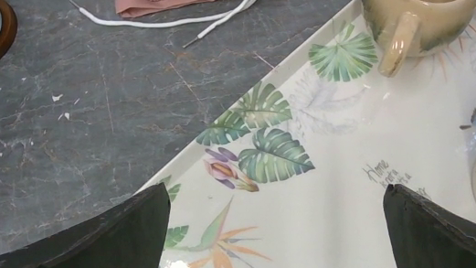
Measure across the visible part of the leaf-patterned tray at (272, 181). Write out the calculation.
Real size ≈ 28.8 cm
Opposite edges: (149, 181), (469, 181)
Size in the image = 469 − 149 = 320 px
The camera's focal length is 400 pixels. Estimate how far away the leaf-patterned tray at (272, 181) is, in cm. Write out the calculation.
Depth = focal length × real size ÷ size in the image = 400 × 28.8 ÷ 320 = 36.0 cm
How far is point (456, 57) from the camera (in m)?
0.401
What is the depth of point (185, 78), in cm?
40.8
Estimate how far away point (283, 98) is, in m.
0.390
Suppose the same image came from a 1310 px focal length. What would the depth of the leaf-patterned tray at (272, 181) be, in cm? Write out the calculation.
Depth = focal length × real size ÷ size in the image = 1310 × 28.8 ÷ 320 = 117.9 cm
